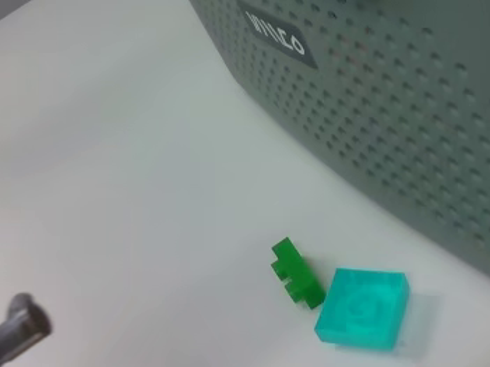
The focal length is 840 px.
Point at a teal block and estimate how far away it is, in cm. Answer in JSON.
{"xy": [365, 307], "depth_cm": 35.1}
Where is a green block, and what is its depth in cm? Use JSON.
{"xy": [293, 270], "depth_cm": 37.5}
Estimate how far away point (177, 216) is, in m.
0.451
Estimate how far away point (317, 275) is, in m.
0.386
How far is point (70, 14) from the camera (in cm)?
68.0
